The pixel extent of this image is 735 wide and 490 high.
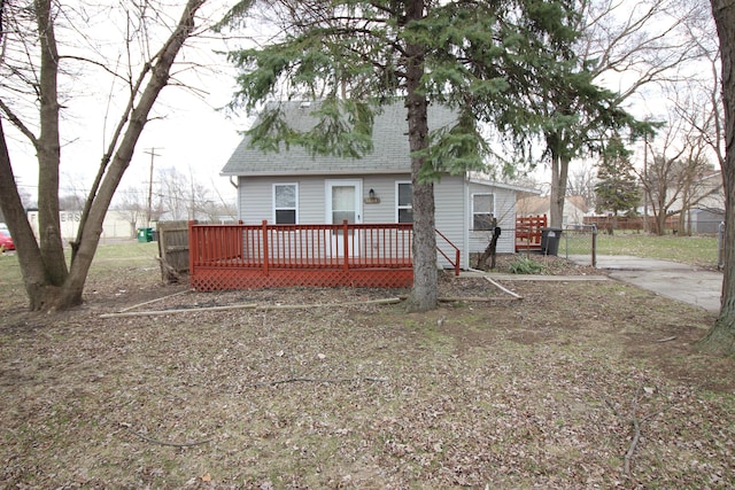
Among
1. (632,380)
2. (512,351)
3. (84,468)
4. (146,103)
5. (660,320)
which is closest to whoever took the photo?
(84,468)

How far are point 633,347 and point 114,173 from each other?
7.69 m

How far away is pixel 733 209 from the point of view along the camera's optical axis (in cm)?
370

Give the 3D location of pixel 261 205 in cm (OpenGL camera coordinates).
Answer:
(-265, 97, -1009)

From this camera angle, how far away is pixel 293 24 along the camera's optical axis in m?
5.66

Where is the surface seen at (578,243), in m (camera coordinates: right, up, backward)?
(8.16, 0.04, -15.69)

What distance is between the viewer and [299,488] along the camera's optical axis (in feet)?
7.43

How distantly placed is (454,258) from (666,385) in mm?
6875

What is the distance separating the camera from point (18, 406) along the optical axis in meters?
3.15

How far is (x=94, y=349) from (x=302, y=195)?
6.15m

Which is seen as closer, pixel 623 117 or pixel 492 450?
pixel 492 450

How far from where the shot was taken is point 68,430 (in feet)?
9.32

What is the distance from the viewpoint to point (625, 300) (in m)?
6.38

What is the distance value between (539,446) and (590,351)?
6.28 feet

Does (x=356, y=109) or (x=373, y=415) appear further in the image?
(x=356, y=109)

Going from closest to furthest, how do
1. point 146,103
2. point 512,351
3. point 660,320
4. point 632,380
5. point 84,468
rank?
point 84,468 < point 632,380 < point 512,351 < point 660,320 < point 146,103

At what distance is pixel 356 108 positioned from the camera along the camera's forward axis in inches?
187

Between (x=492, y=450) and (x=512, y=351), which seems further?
(x=512, y=351)

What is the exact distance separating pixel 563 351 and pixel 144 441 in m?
3.76

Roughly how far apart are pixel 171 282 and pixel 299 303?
398 centimetres

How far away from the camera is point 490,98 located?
4719 mm

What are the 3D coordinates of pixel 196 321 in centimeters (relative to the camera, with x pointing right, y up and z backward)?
(-232, -105, -551)

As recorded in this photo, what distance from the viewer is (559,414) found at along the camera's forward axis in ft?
9.57
